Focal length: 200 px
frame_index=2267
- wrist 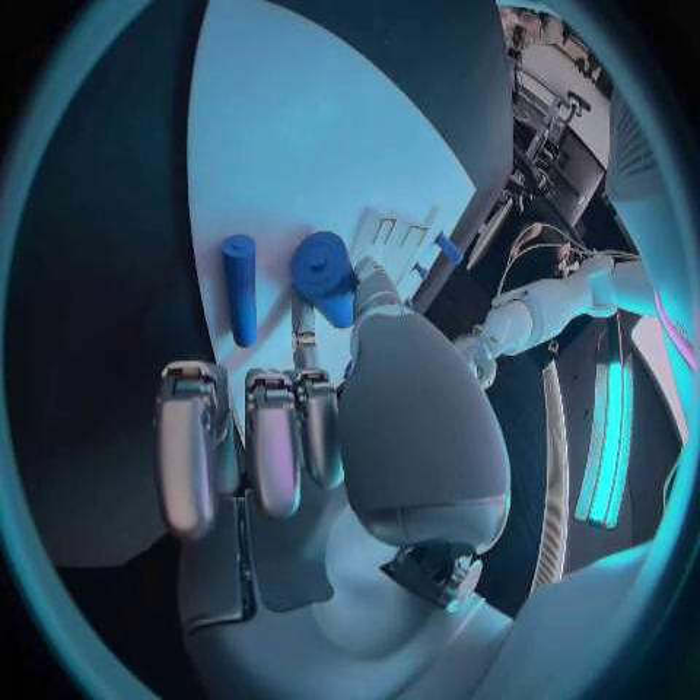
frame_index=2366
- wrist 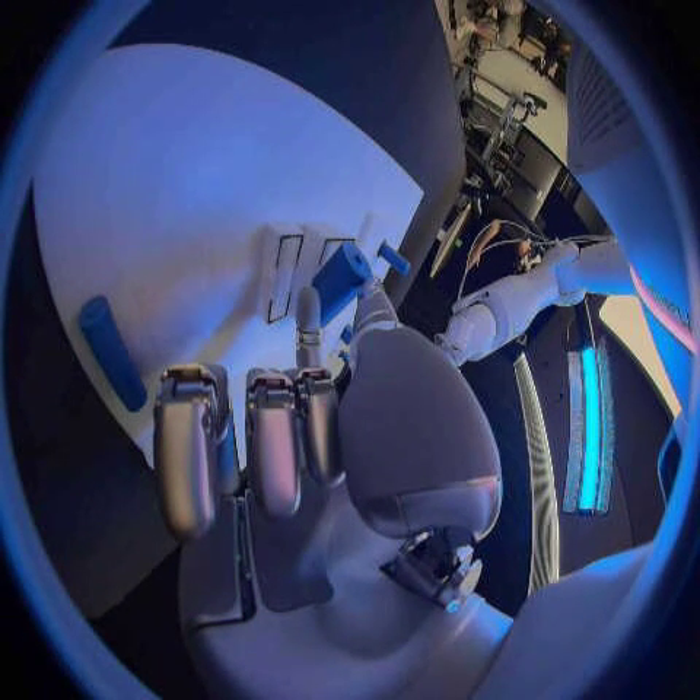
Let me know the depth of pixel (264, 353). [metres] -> 0.169m
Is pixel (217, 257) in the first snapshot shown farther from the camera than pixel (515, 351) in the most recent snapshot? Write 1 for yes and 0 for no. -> 0
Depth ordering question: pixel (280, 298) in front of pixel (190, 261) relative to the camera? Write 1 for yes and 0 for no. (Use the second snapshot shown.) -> 0
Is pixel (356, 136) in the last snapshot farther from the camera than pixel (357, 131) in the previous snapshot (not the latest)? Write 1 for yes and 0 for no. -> 1
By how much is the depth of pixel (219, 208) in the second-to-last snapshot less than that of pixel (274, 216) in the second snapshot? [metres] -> 0.041m
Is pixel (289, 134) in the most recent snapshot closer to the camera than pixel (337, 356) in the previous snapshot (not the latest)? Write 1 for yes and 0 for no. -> 1
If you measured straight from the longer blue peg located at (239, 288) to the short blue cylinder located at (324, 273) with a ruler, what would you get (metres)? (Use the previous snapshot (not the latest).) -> 0.047m
